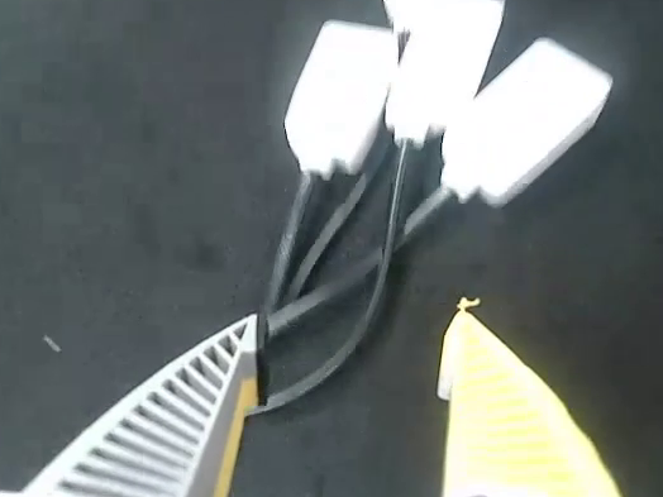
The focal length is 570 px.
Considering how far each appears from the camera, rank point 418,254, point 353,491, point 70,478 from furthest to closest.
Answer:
point 418,254 > point 353,491 > point 70,478

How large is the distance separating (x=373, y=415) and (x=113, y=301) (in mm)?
101

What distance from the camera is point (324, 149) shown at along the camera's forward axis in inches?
7.84

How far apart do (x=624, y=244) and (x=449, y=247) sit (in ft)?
0.17

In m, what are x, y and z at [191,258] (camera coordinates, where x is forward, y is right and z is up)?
(0.208, -0.051, -0.004)

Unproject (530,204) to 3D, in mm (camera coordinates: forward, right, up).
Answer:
(198, 66, 15)

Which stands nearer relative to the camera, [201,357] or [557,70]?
[201,357]

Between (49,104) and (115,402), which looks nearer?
(115,402)

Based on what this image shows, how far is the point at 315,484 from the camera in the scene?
0.582 ft

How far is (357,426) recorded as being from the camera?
0.595 ft

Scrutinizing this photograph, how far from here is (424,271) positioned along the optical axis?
19.5cm

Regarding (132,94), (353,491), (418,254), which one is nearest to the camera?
(353,491)

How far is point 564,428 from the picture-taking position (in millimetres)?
95

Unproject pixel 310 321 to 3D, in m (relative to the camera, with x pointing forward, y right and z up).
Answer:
(0.194, -0.007, -0.025)

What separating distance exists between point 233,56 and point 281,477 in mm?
163

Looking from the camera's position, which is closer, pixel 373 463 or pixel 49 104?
pixel 373 463

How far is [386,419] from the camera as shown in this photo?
7.13 inches

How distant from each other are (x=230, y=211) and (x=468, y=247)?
0.281ft

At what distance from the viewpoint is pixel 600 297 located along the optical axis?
0.18 metres

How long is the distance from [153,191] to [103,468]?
0.496 feet

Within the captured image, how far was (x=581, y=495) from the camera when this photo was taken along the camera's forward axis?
8.3 cm

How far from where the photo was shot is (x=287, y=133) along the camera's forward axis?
0.664ft

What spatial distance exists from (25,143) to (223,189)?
9.3 cm
